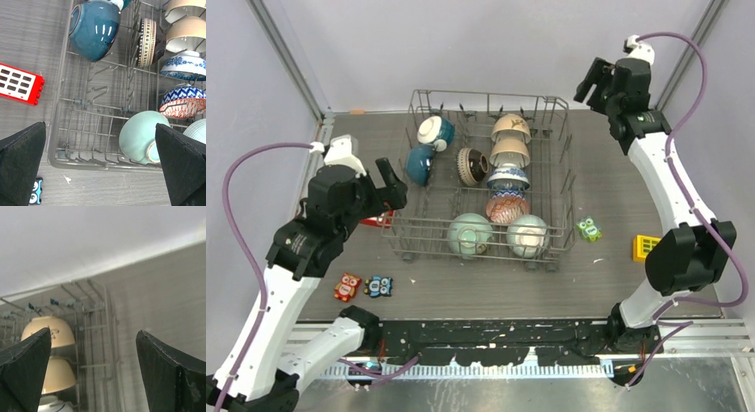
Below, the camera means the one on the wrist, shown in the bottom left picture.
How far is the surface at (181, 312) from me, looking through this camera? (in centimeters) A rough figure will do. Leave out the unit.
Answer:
43
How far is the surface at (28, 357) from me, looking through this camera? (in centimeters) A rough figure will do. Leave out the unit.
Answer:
10
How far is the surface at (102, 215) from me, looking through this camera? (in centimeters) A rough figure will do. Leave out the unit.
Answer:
38
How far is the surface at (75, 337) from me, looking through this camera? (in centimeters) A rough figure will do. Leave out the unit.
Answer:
48
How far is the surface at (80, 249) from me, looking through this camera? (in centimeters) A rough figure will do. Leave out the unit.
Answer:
46
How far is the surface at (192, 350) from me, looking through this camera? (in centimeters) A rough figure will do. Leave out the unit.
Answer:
40
